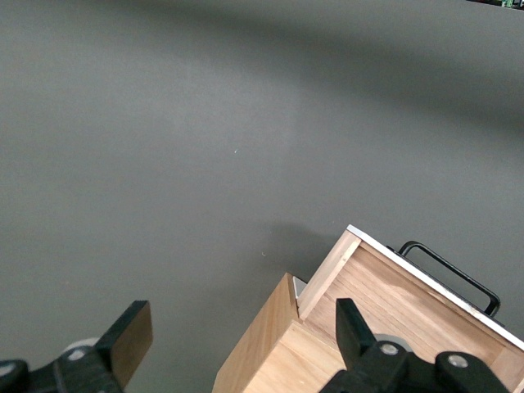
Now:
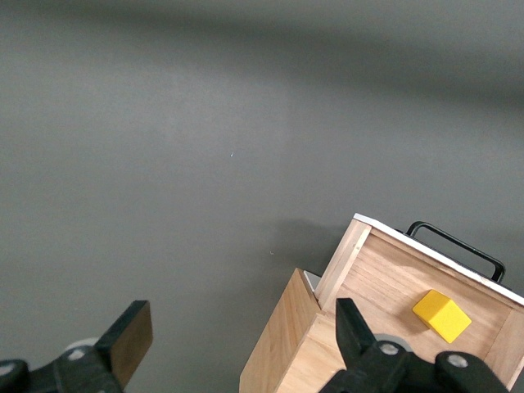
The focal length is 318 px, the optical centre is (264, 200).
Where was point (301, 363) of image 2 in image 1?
[270, 369]
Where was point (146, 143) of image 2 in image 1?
[154, 130]
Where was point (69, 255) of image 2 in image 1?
[67, 230]
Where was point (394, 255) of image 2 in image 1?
[384, 273]
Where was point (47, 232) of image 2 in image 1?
[50, 205]
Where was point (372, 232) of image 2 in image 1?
[361, 245]
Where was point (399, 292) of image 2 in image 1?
[385, 312]
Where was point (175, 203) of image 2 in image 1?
[174, 192]
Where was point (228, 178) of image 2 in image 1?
[229, 173]
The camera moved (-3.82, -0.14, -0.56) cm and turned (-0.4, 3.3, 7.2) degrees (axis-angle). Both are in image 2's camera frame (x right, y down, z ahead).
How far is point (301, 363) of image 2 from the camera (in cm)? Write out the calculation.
Same point in image 1: (270, 369)
Lens distortion: small
Corrected for the turn = (270, 369) rotated by (0.4, -3.3, -7.2) degrees = (273, 365)
Disparity in x = 273 - 301 = -28 px
Pixels from centre = 273 - 264 = 9 px
Depth = (focal length * move right - pixels from centre * move ahead) / disparity = (318 * (-3.82) - 9 * (-0.56)) / (-28) = (-1214.76 - (-5.04)) / (-28) = -1209.72 / (-28) = 43.2 cm
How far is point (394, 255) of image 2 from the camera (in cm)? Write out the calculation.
Same point in image 1: (384, 273)
Lens distortion: small
Corrected for the turn = (384, 273) rotated by (0.4, -3.3, -7.2) degrees = (371, 255)
Disparity in x = 371 - 394 = -23 px
Pixels from centre = 371 - 264 = 107 px
Depth = (focal length * move right - pixels from centre * move ahead) / disparity = (318 * (-3.82) - 107 * (-0.56)) / (-23) = (-1214.76 - (-59.92)) / (-23) = -1154.84 / (-23) = 50.2 cm
